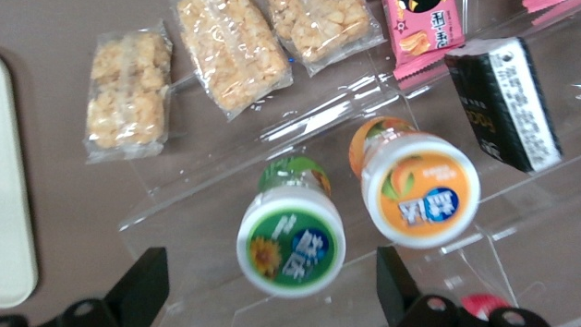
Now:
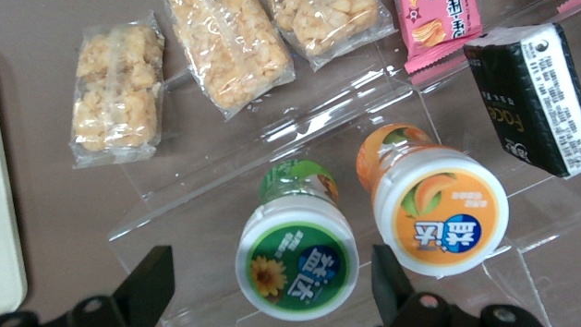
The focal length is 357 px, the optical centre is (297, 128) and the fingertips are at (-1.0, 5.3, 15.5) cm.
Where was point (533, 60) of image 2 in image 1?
[500, 69]
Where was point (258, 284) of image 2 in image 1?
[256, 262]
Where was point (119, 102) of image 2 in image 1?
[130, 102]
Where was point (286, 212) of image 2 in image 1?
[282, 199]
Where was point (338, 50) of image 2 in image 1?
[332, 57]
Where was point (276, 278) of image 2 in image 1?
[272, 257]
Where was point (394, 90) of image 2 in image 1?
[384, 94]
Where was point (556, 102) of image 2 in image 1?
[521, 105]
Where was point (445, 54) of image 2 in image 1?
[430, 63]
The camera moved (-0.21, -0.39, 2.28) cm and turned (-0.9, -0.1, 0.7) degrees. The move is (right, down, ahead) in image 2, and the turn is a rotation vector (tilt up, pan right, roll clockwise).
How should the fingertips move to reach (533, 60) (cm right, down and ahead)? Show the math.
In image 1: (500, 69)
Lens distortion: small
With the camera's turn undone = (500, 69) rotated by (0.9, 0.1, -0.7) degrees = (501, 61)
Shift in x = 501 - 533 = -32 px
Pixels from centre = 501 - 297 = 204 px
Depth = (focal length · move right - pixels from centre · move ahead) / shift = (357 · (-0.21) - 204 · 2.28) / (-32) = (-74.97 - 465.12) / (-32) = -540.09 / (-32) = 16.9 cm
Right of the camera = (x - centre x) · depth / focal length = (533 - 297) · 16.9 / 357 = 11.2 cm
Down from the camera = (y - centre y) · depth / focal length = (60 - 128) · 16.9 / 357 = -3.2 cm
From the fingertips = (right, down, depth) - fingertips = (11.2, -3.2, 16.9) - (-1.0, 5.3, 15.5) = (12.2, -8.5, 1.4) cm
If I closed now, would that point be between the fingertips? no
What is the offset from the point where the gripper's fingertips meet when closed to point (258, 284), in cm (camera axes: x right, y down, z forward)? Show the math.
In image 1: (256, 262)
Lens distortion: small
With the camera's turn undone = (256, 262) rotated by (0.9, 0.1, -0.7) degrees = (258, 256)
Shift in y = 256 - 284 = -28 px
Pixels from centre = 256 - 128 = 128 px
Depth = (focal length · move down - pixels from centre · move ahead) / shift = (357 · (-0.39) - 128 · 2.28) / (-28) = (-139.23 - 291.84) / (-28) = -431.07 / (-28) = 15.4 cm
Right of the camera = (x - centre x) · depth / focal length = (258 - 297) · 15.4 / 357 = -1.7 cm
Down from the camera = (y - centre y) · depth / focal length = (284 - 128) · 15.4 / 357 = 6.7 cm
From the fingertips = (right, down, depth) - fingertips = (-1.7, 6.7, 15.4) - (-1.0, 5.3, 15.5) = (-0.7, 1.4, -0.1) cm
If I closed now, would that point be between the fingertips? maybe
